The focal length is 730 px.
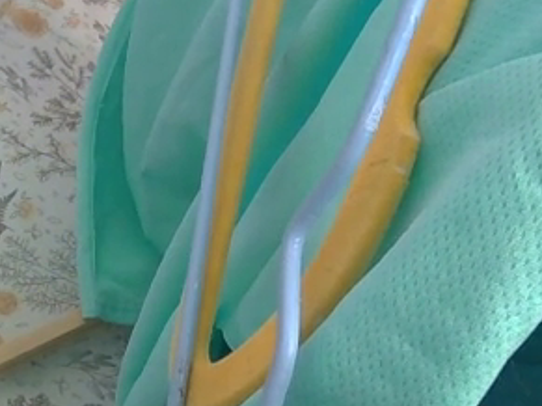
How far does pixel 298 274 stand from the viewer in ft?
0.41

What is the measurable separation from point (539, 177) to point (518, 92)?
0.52 inches

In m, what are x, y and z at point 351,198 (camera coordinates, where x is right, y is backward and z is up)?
(0.013, -0.122, 0.001)

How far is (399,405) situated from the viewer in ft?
0.35

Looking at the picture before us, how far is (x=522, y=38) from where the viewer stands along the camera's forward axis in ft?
0.38

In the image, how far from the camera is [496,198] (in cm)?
10.6

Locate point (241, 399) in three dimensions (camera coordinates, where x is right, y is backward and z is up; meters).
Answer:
(-0.005, -0.123, -0.034)

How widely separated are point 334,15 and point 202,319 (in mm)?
71

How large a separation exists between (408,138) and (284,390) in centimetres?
4.4

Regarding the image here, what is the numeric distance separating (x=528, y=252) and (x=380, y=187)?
0.03 metres

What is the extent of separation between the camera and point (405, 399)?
0.350 ft

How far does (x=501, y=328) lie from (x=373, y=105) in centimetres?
4.2

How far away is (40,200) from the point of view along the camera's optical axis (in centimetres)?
56.3

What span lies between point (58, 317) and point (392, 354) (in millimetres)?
451

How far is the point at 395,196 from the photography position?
0.12 metres

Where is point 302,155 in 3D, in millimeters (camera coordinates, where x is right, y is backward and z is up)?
(6, -150, 9)

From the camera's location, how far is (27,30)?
646 millimetres

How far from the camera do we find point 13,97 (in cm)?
60.2
